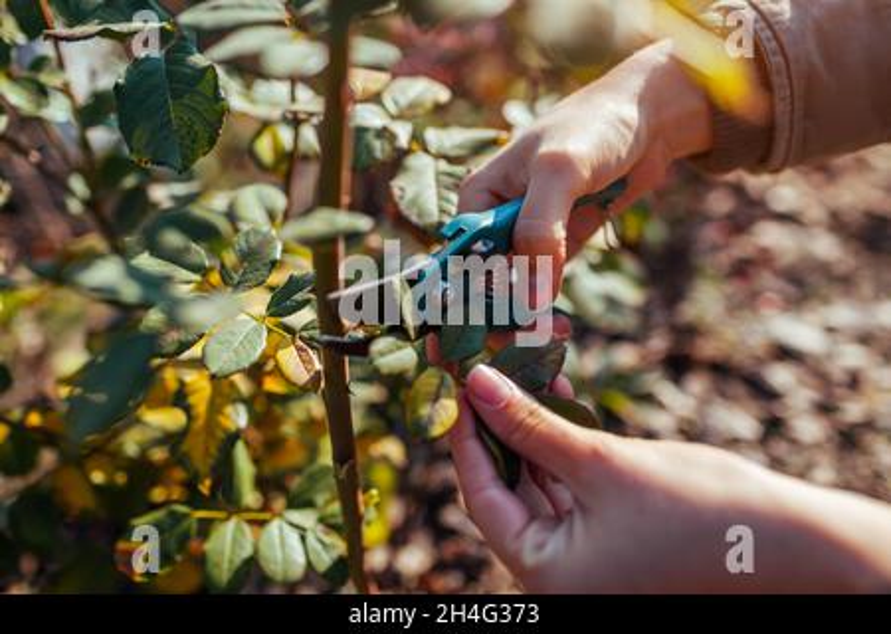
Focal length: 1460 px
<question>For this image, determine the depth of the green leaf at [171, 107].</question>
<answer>66.4 cm</answer>
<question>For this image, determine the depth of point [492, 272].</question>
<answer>73.5 cm</answer>
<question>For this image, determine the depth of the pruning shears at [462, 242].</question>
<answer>71.7 cm</answer>
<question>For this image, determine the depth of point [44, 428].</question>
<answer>90.7 cm</answer>
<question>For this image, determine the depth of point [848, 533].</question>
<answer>63.1 cm</answer>
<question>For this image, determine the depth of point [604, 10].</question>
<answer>49.9 cm</answer>
